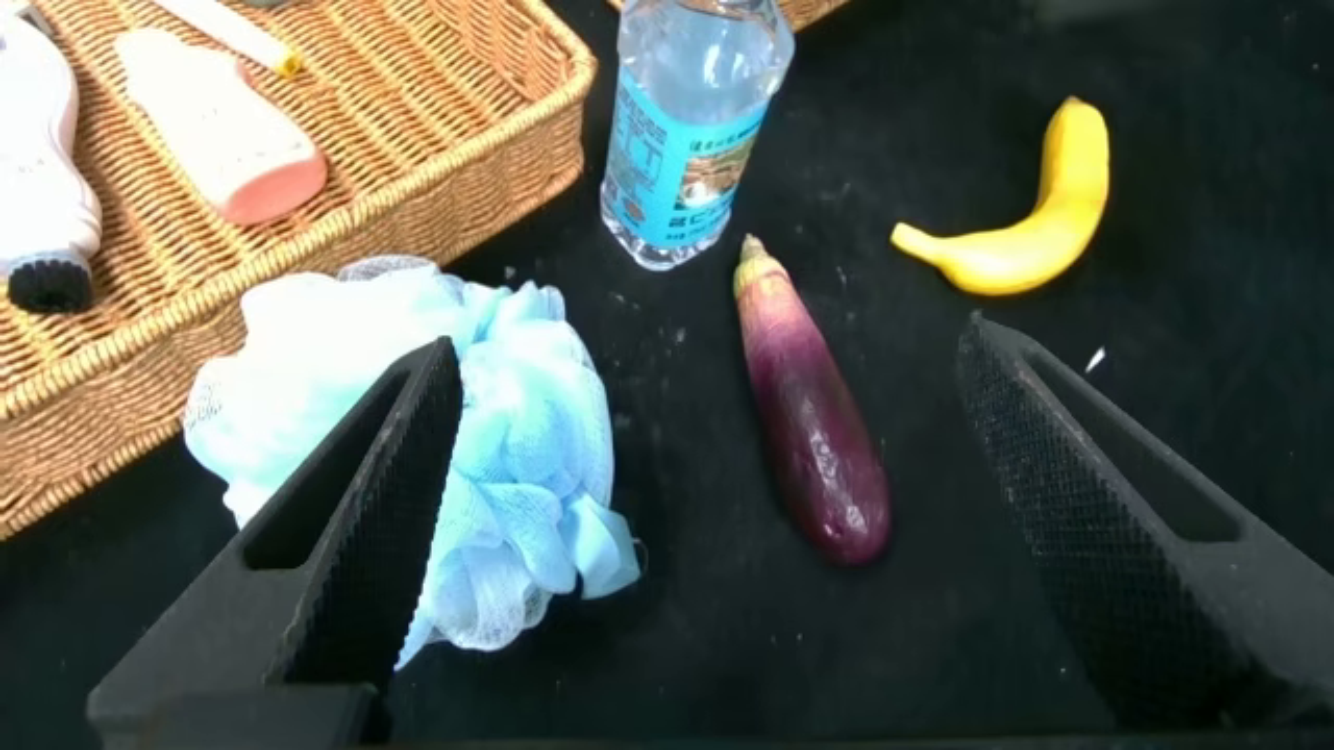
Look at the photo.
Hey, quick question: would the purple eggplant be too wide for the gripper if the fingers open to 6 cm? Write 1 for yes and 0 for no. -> 0
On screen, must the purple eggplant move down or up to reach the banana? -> up
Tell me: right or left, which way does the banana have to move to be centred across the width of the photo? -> left
